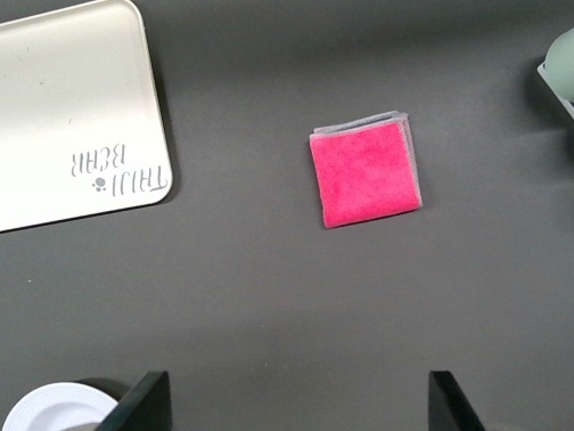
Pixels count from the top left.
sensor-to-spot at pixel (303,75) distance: 55.0 centimetres
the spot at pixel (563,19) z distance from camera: 48.9 centimetres
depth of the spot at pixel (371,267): 54.8 centimetres
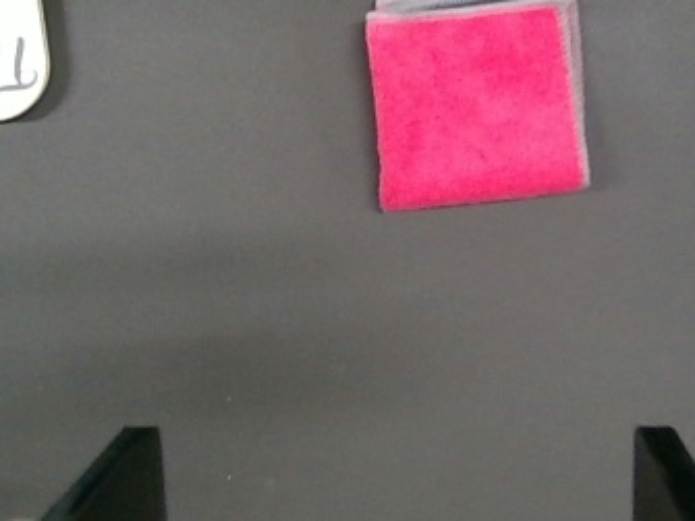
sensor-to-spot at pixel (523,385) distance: 49.9 centimetres
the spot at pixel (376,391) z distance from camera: 51.1 centimetres
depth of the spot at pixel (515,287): 48.4 centimetres
